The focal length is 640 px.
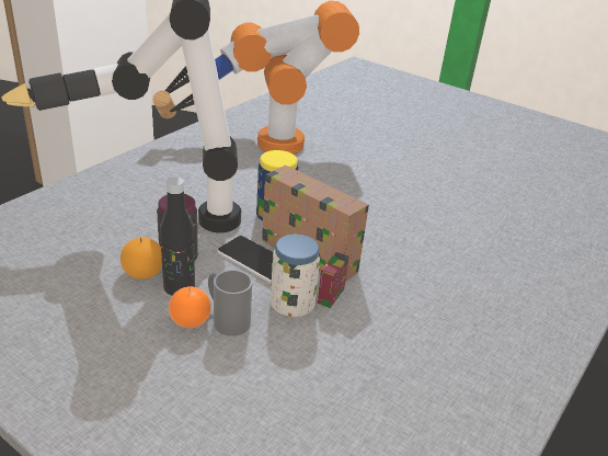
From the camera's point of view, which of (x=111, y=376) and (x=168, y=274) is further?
(x=168, y=274)

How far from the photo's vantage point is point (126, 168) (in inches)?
62.71

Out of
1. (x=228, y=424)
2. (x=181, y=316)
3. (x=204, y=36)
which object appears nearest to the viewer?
(x=228, y=424)

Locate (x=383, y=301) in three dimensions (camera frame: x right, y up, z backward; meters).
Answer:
(0.153, -0.142, -1.236)

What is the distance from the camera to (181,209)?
1.118m

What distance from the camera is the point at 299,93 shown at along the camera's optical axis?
1.632 metres

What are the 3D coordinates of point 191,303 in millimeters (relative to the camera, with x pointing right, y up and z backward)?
(-193, -128, -1093)

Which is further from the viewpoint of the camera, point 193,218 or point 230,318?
point 193,218

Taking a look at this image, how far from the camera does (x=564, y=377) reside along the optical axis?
3.626 feet

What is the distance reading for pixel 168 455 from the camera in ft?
2.982

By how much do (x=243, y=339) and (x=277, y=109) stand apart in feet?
2.441

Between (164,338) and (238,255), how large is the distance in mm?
266

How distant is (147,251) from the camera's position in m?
1.194

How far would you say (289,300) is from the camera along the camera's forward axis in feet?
3.775

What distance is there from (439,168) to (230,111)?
64.6cm

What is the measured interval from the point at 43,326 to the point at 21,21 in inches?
64.72

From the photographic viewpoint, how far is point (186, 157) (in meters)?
1.665
